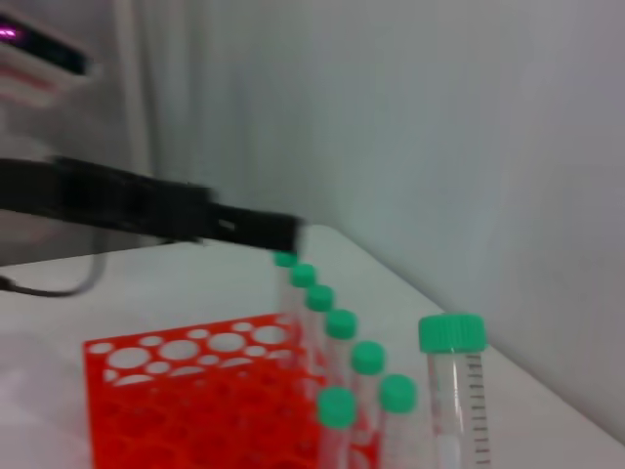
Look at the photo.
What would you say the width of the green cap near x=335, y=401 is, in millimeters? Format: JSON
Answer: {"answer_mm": 19}
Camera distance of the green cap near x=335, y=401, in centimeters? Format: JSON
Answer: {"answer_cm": 29.5}
